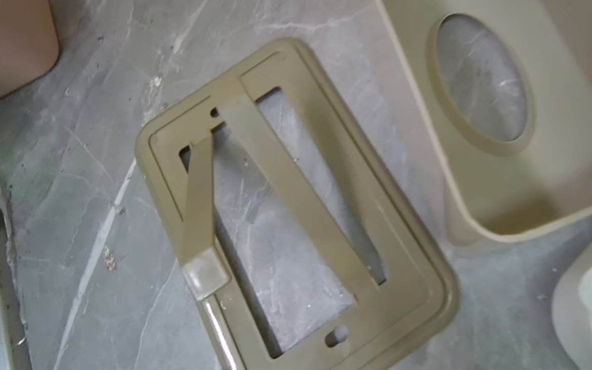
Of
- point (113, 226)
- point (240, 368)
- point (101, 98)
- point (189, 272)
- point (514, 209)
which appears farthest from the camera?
point (101, 98)

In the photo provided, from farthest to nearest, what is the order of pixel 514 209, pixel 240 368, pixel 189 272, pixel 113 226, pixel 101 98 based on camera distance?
pixel 101 98 > pixel 113 226 > pixel 189 272 > pixel 240 368 > pixel 514 209

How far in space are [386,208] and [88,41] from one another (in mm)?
242

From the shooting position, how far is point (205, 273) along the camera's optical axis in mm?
208

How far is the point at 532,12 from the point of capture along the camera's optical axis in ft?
0.620

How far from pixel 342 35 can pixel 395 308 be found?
0.161 meters

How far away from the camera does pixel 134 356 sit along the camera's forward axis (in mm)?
208

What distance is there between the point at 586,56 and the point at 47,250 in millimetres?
336

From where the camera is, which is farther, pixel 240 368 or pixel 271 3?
pixel 271 3

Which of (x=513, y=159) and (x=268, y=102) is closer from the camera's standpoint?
(x=513, y=159)

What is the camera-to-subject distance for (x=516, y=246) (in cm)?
15.9

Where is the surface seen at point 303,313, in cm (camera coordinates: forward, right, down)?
(18.5, 0.5, 6.5)

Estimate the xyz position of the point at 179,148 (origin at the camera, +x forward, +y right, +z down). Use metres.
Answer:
(0.236, -0.070, -0.021)

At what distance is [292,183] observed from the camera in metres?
0.207

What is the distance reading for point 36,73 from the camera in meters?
0.284

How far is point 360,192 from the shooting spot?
0.192 m

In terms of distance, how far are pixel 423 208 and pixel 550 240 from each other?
2.64 inches

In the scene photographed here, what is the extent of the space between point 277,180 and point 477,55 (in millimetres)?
141

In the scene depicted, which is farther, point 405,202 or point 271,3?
point 271,3

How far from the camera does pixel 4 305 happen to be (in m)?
0.242

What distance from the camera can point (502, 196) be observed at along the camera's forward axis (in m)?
0.167

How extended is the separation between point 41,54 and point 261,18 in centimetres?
15.3

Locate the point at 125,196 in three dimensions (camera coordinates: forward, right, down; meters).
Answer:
(0.238, -0.101, 0.007)
